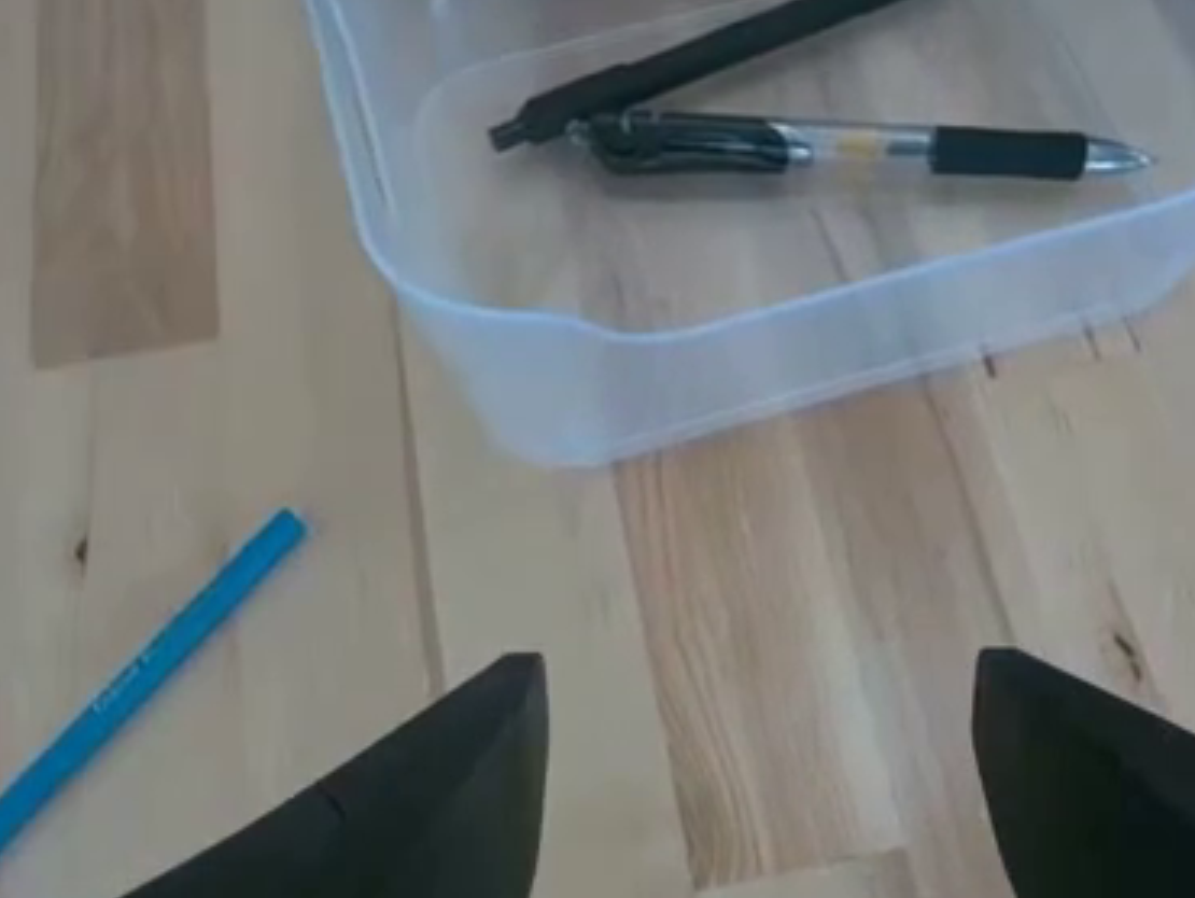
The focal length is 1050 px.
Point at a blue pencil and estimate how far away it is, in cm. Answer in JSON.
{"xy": [4, 818], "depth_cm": 20.9}
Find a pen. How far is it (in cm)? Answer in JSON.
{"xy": [644, 143], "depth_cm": 25.8}
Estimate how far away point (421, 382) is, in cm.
24.8
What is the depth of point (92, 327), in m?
0.253
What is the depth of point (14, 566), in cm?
23.1
